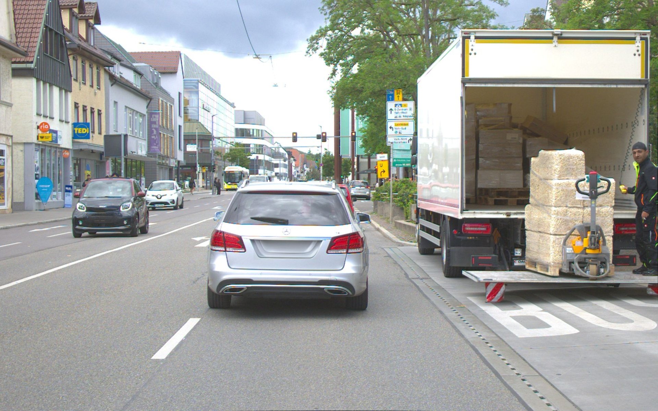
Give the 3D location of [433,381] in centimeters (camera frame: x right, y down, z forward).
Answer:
(81, 136, 891)

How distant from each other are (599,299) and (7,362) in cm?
786

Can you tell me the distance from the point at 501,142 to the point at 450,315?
299 inches

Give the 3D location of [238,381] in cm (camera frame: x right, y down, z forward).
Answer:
(-67, 135, 881)

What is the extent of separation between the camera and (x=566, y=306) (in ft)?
45.5

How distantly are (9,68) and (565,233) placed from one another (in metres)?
39.4

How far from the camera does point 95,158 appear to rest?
67.9 meters

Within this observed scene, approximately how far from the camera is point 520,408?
26.2 feet

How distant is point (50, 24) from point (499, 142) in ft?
135

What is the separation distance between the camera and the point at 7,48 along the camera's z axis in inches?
1899

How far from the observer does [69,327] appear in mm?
11753

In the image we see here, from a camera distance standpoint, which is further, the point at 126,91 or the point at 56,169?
the point at 126,91

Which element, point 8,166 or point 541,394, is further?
point 8,166

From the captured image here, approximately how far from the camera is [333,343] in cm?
1091

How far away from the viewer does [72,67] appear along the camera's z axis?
60.9m

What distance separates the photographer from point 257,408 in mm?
7906

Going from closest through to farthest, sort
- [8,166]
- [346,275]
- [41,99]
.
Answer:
[346,275], [8,166], [41,99]

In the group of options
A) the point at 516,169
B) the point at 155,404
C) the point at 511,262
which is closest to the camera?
the point at 155,404

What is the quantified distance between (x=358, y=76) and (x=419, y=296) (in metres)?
53.5

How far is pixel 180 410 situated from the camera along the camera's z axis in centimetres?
782

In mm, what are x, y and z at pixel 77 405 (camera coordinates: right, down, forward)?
(-1681, 1365, 7922)

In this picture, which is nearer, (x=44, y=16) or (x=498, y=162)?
(x=498, y=162)

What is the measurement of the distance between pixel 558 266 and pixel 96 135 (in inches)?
2067
